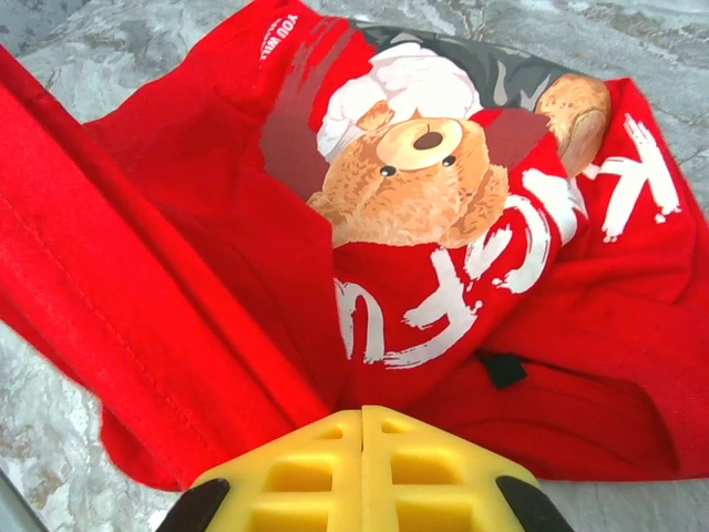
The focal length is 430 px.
The camera sees the spot at pixel [390, 387] at a depth of 19.3 centimetres.
The distance separating the crumpled red t-shirt at pixel [166, 278] and the spot at pixel [547, 370] is roughly 17.3 centimetres.
The camera depth at the crumpled red t-shirt at pixel [166, 278] is 9.3 centimetres.
The camera sees the spot at pixel [644, 338] at a depth of 18.5 centimetres.
Looking through the camera, the spot at pixel [233, 358] is about 9.3 centimetres away.
Of the pair the spot at pixel [562, 239] and the spot at pixel [11, 395], the one farther out is the spot at pixel [11, 395].
